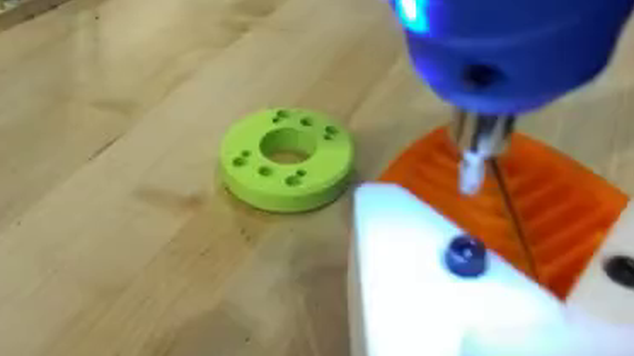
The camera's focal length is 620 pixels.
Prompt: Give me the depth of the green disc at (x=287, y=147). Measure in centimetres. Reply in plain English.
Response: Maybe 42.7 cm.

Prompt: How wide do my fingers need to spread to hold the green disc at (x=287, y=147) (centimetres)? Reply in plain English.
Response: roughly 8.5 cm

